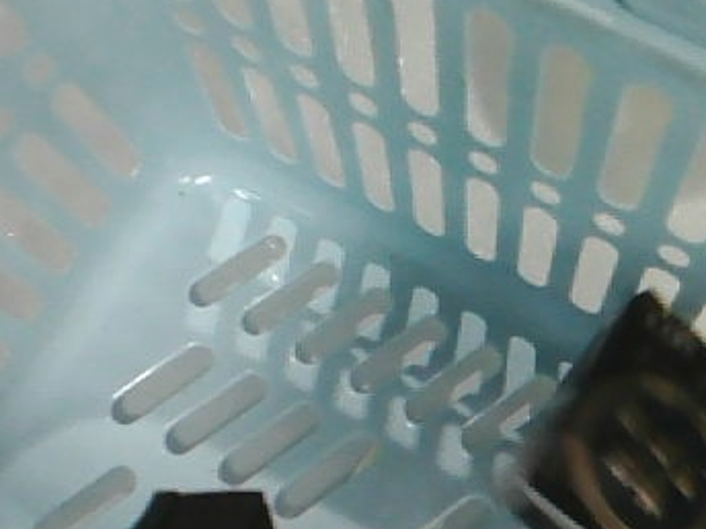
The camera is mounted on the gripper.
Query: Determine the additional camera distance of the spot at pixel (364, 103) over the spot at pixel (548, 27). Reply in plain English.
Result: Estimated 7.3 cm.
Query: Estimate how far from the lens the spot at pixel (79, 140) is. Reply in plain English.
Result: Maybe 32.5 cm.
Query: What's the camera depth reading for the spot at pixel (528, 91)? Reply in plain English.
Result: Approximately 23.2 cm.
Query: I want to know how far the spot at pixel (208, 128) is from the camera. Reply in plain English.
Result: Depth: 36.3 cm.
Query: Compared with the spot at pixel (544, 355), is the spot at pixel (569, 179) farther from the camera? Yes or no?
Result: No.
